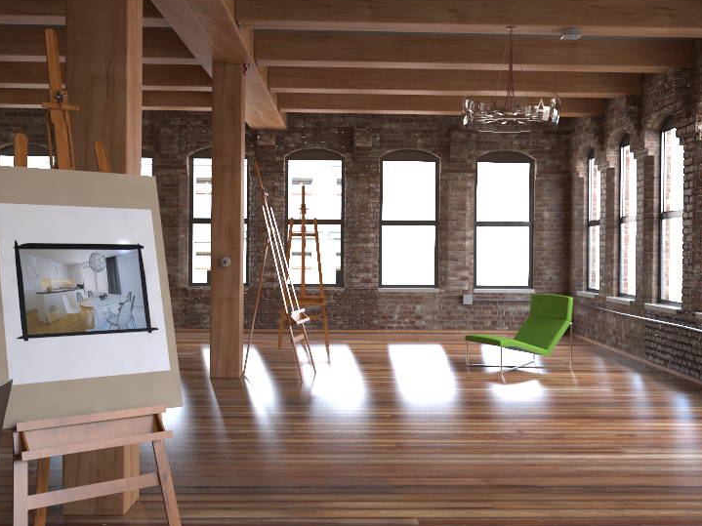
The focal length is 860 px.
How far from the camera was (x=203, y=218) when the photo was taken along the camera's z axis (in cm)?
1351

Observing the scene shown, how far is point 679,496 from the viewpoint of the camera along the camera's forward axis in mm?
4461

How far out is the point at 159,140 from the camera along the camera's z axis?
1310cm

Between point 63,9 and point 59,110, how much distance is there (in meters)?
4.02

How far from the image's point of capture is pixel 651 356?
966 cm

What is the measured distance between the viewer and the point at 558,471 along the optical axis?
4955 millimetres

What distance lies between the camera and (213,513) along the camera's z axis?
13.7ft

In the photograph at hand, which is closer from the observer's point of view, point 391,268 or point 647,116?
point 647,116

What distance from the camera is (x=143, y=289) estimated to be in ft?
11.3

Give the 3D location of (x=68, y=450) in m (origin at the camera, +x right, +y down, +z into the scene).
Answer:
(-0.98, 0.65, 3.06)

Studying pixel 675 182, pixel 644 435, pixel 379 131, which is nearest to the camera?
pixel 644 435

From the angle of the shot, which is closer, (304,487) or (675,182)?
(304,487)

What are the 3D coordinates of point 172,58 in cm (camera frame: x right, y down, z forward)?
(-174, -200, 849)

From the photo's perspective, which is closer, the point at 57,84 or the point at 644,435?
the point at 57,84

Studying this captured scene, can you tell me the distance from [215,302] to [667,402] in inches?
168

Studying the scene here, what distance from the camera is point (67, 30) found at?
13.4 feet

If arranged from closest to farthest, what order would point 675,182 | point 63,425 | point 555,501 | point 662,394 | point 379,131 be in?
point 63,425 < point 555,501 < point 662,394 < point 675,182 < point 379,131

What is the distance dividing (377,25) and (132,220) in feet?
13.8

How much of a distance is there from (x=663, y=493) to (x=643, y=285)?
5.85 metres

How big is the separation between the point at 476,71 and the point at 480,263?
425 centimetres

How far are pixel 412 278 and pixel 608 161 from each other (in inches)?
143

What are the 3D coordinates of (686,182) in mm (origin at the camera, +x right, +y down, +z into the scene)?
(3425, -826, 8705)

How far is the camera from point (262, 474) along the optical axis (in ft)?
16.0
